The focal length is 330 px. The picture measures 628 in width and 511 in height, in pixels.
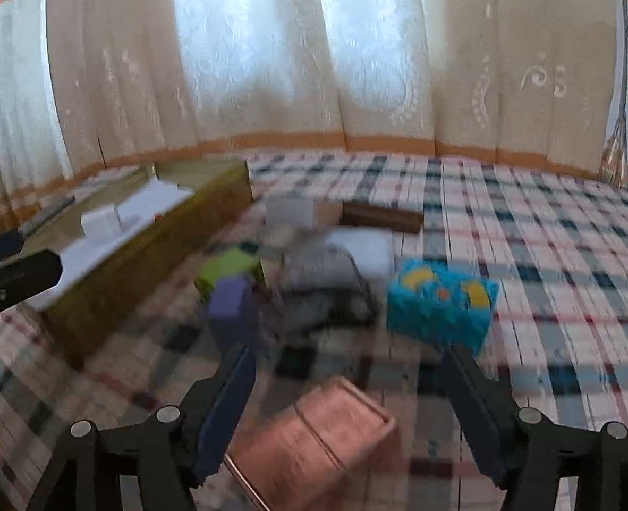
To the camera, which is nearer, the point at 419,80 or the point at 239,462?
the point at 239,462

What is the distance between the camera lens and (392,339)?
0.193m

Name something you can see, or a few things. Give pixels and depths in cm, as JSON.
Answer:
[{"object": "brown lid", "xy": [380, 215], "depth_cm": 30.0}, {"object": "purple block", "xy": [232, 303], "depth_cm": 17.8}, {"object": "white box", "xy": [289, 212], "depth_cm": 25.0}, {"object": "blue block", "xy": [442, 303], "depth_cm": 17.2}, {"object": "copper-coloured flat box", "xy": [314, 444], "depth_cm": 12.5}]

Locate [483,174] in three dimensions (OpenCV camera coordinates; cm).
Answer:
(24.2, -11.9, 41.7)

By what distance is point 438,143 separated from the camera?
0.474 metres

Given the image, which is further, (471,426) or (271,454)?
(271,454)

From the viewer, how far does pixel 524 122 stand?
1.303 ft

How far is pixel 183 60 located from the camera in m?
0.474

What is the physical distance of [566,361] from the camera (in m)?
0.152

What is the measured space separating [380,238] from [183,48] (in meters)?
0.496

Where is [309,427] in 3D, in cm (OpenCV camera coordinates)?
(-0.3, 7.7, 13.3)

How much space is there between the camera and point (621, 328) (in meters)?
0.159

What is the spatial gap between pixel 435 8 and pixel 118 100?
0.638 m

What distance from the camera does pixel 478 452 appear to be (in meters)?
0.064

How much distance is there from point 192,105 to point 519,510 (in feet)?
2.139

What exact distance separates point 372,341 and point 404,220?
13.6 cm

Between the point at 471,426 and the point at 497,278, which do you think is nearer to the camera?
the point at 471,426

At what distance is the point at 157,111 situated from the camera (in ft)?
1.856
